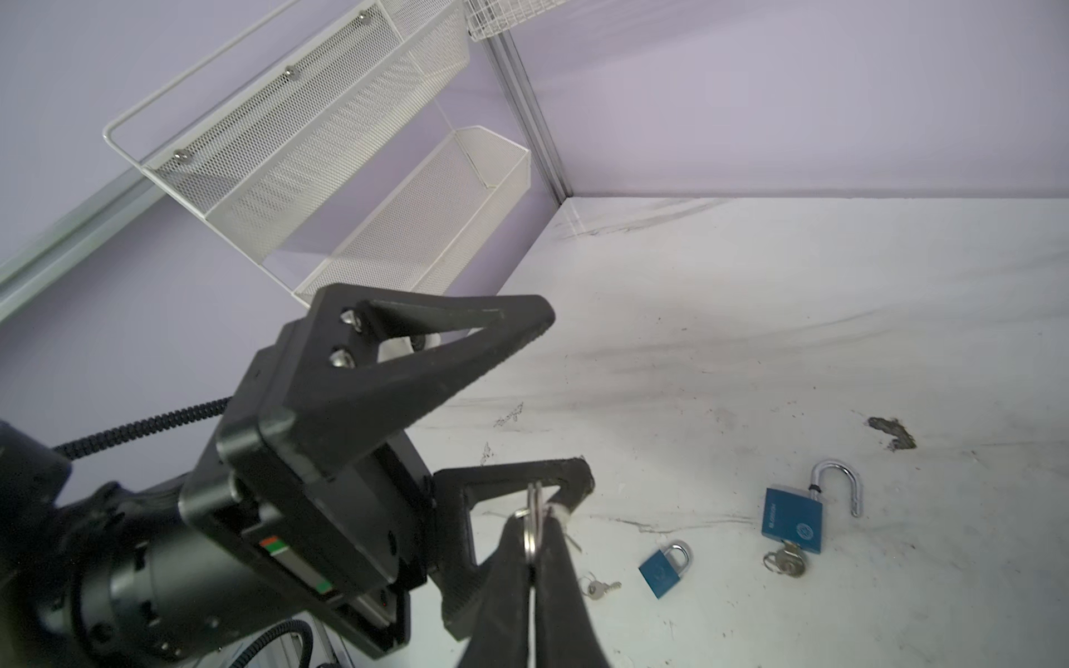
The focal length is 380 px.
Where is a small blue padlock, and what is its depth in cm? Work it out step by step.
Location: (658, 569)
Opposite edges: (647, 584), (689, 548)
Size in pixels = √((689 − 647)² + (584 − 548)²) = 55 px
Physical size ≈ 4.5 cm
Distance from the camera = focal length × physical size ÷ size in pixels = 380 × 4.5 ÷ 55 = 31.1 cm
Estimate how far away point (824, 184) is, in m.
0.489
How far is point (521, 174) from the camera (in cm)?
52.1
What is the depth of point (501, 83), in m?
0.645
